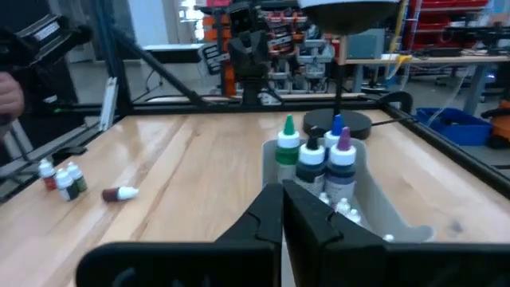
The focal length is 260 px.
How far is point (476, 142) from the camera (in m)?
2.161
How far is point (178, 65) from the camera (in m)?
3.757
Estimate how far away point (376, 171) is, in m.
0.425
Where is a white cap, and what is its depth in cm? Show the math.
Location: (311, 156)
Edges: (299, 153), (324, 156)
Apparent size = sqrt((324 - 299)**2 + (156 - 153)**2) = 25 px
Physical size ~ 2.8 cm
Depth = focal length * physical size / apparent size = 260 * 2.8 / 25 = 29.1 cm
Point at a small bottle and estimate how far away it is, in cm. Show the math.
Location: (73, 170)
Edges: (69, 162), (85, 190)
Apparent size = sqrt((85 - 69)**2 + (190 - 162)**2) = 32 px
Physical size ~ 4.8 cm
Depth = focal length * physical size / apparent size = 260 * 4.8 / 32 = 39.0 cm
